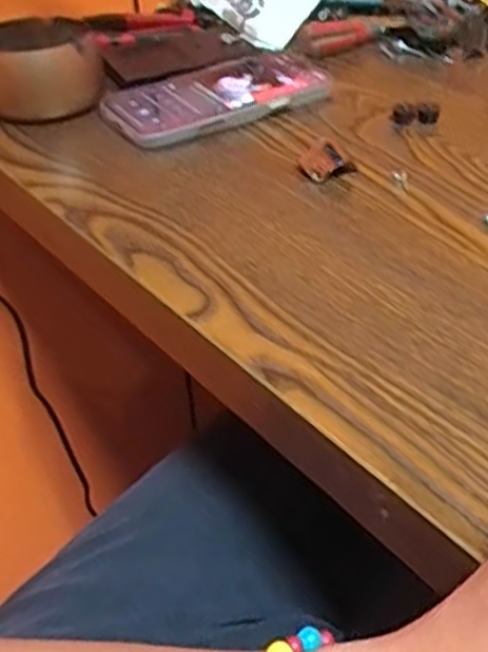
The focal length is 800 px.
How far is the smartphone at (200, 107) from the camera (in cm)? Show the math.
Edge pixels: (112, 127), (321, 70)
Real size across the line of sight ≈ 15.5 cm
Apparent size = √((321 − 112)² + (127 − 70)²) = 217 px
Distance from the camera = focal length × real size ÷ apparent size = 800 × 15.5 ÷ 217 = 57.1 cm
